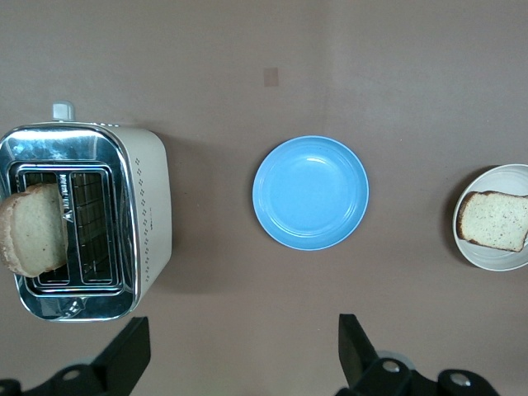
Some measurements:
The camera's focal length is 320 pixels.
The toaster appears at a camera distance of 37cm.
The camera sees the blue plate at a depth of 56cm.
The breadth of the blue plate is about 20cm.
